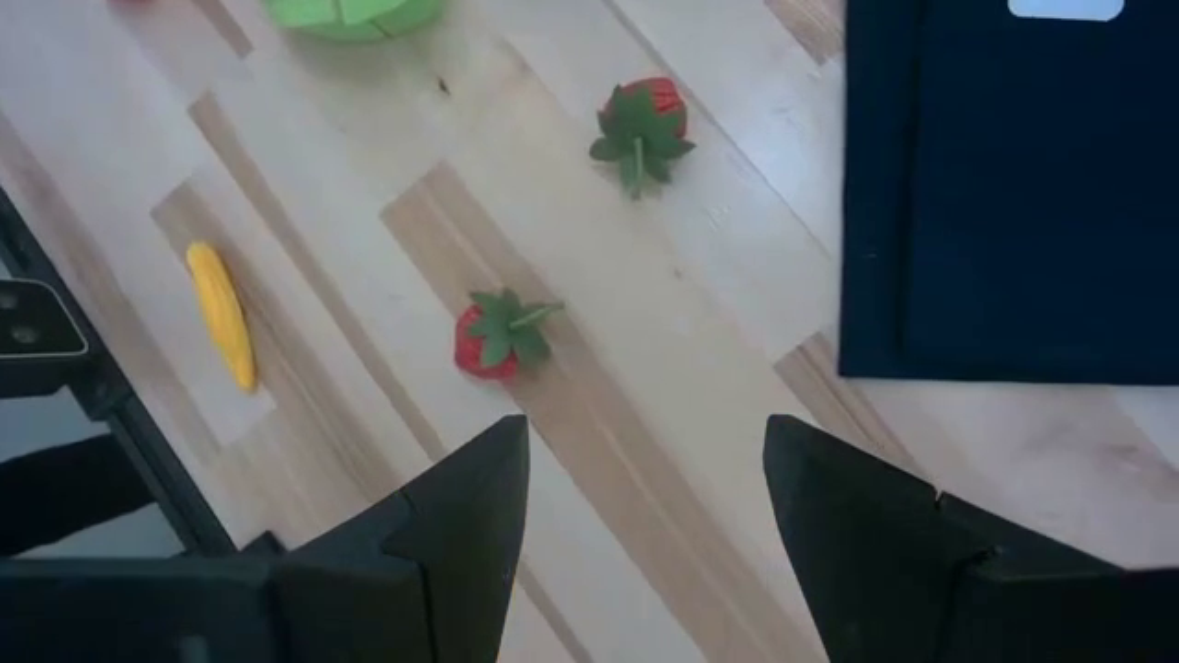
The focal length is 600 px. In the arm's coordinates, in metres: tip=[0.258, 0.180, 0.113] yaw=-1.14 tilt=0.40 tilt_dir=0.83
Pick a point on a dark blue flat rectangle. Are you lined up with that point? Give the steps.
Dark blue flat rectangle: pixel (1003, 203)
Going straight down, the gripper lands at: (672, 384)
Gap right in the picture: about 0.118 m
Gap up in the picture: about 0.068 m
Picture right, in the arm's axes = (cos(yaw), sin(yaw)) = (cos(-1.14), sin(-1.14)) = (0.418, -0.909)
Picture up, in the arm's axes = (-sin(yaw), cos(yaw)) = (0.909, 0.418)
Move = gap right * picture right + gap up * picture up = 0.118 * (0.418, -0.909) + 0.068 * (0.909, 0.418) = (0.111, -0.079) m
New position = tip + move = (0.258, 0.180) + (0.111, -0.079) = (0.369, 0.101) m
Length of the move = sqrt(0.111^2 + (-0.079)^2) = 0.136 m
Lined up (within 0.02 m)? 0.136 >= 0.02, so no
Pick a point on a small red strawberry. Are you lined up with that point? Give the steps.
Small red strawberry: pixel (496, 337)
Going straight down, the gripper lands at: (672, 384)
Gap right in the picture: about -0.062 m
Gap up in the picture: about 0.019 m
Picture right, in the arm's axes = (cos(yaw), sin(yaw)) = (cos(-1.14), sin(-1.14)) = (0.418, -0.909)
Picture up, in the arm's axes = (-sin(yaw), cos(yaw)) = (0.909, 0.418)
Move = gap right * picture right + gap up * picture up = -0.062 * (0.418, -0.909) + 0.019 * (0.909, 0.418) = (-0.009, 0.064) m
New position = tip + move = (0.258, 0.180) + (-0.009, 0.064) = (0.249, 0.244) m
Length of the move = sqrt((-0.009)^2 + 0.064^2) = 0.065 m
Lined up (within 0.02 m)? 0.065 >= 0.02, so no
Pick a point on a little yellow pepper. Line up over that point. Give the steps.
Little yellow pepper: pixel (221, 319)
Going straight down, the gripper lands at: (672, 384)
Gap right in the picture: about -0.193 m
Gap up in the picture: about 0.026 m
Picture right, in the arm's axes = (cos(yaw), sin(yaw)) = (cos(-1.14), sin(-1.14)) = (0.418, -0.909)
Picture up, in the arm's axes = (-sin(yaw), cos(yaw)) = (0.909, 0.418)
Move = gap right * picture right + gap up * picture up = -0.193 * (0.418, -0.909) + 0.026 * (0.909, 0.418) = (-0.057, 0.186) m
New position = tip + move = (0.258, 0.180) + (-0.057, 0.186) = (0.201, 0.366) m
Length of the move = sqrt((-0.057)^2 + 0.186^2) = 0.195 m
Already lined up (within 0.02 m)? 0.195 >= 0.02, so no
